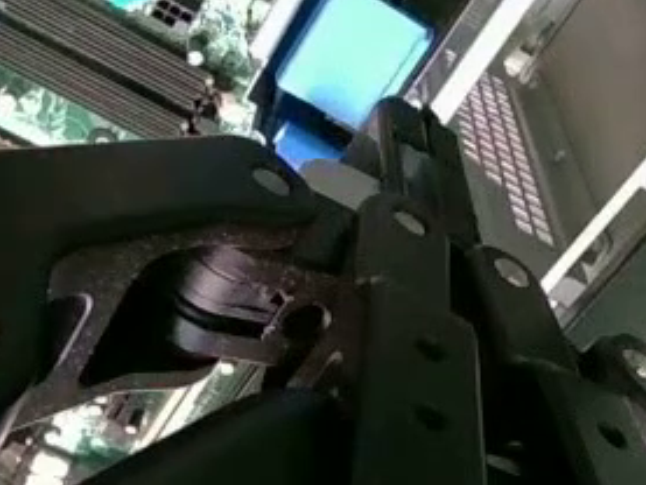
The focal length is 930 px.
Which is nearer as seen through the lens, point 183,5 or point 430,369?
point 430,369

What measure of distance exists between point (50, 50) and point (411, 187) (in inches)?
9.08

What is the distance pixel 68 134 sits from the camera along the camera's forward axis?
0.357 m

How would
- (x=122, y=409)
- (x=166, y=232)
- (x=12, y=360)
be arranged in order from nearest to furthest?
1. (x=12, y=360)
2. (x=166, y=232)
3. (x=122, y=409)

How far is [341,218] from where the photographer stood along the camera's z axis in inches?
4.83

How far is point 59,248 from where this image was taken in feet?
0.283

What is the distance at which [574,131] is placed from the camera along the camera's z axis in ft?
0.916

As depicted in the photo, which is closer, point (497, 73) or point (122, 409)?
point (497, 73)

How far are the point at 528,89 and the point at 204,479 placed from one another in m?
0.276

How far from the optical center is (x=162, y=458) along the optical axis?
7.7 centimetres

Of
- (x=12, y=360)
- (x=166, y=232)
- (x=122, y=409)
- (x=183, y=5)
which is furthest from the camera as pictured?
(x=122, y=409)

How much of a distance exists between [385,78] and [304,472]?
0.119m

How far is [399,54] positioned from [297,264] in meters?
0.085

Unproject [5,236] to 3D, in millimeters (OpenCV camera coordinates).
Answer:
(-29, -1, 84)

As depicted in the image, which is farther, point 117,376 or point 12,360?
point 117,376

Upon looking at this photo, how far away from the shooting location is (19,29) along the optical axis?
0.329 meters

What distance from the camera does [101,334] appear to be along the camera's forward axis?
0.354ft

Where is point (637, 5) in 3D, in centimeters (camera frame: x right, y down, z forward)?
(9.7, -7.3, 27.9)

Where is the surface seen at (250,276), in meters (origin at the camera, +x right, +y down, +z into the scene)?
(-0.009, 0.004, 0.111)

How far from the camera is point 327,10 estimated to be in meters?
0.181

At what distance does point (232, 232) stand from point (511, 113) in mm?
211

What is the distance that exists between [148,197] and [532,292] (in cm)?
5.6

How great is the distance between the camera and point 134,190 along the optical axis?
0.100 metres
